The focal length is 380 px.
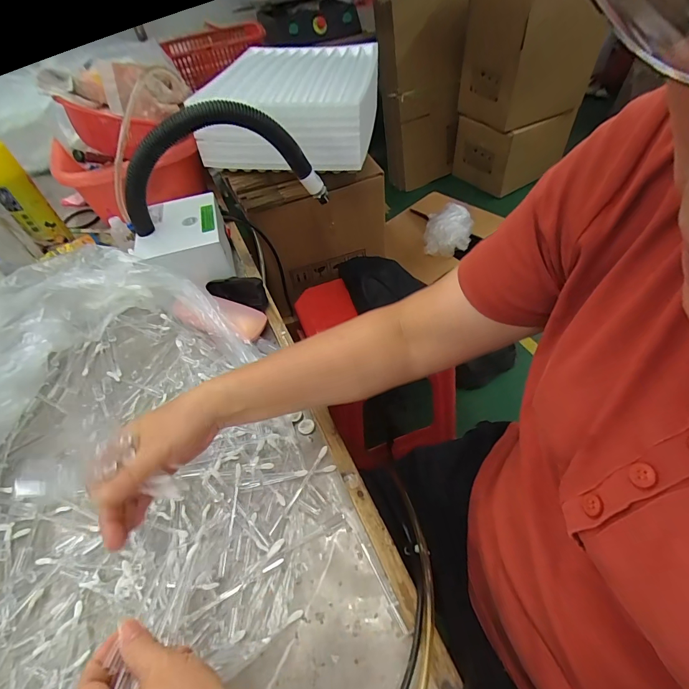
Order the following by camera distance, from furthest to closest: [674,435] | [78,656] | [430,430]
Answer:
1. [430,430]
2. [78,656]
3. [674,435]

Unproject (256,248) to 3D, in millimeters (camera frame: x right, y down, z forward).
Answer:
(-189, -206, 814)

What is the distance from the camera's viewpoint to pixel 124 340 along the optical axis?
584 mm

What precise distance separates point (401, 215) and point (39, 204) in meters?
1.002

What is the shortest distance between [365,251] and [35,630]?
0.869m

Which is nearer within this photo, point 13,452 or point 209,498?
point 209,498

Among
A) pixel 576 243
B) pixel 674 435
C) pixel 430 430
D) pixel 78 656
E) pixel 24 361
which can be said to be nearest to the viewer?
pixel 674 435

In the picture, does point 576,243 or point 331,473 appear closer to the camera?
point 576,243

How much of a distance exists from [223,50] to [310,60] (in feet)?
1.461

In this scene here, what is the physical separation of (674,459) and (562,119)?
77.81 inches

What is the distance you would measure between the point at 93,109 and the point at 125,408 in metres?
0.547

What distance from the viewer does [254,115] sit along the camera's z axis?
1.703 ft

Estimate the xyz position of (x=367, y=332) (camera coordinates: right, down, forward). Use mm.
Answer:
(23, -12, 379)

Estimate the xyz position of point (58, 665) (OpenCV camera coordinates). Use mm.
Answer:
(-255, 286, 336)

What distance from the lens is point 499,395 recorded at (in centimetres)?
92.1

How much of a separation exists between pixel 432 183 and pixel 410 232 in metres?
0.891

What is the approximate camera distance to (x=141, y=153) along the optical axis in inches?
20.17

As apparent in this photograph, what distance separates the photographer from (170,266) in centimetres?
55.4

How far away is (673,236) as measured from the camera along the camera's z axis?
0.637ft

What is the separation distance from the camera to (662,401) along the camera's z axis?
196mm

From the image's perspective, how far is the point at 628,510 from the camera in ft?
0.667

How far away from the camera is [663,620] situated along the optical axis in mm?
184

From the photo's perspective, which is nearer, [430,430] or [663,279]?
[663,279]
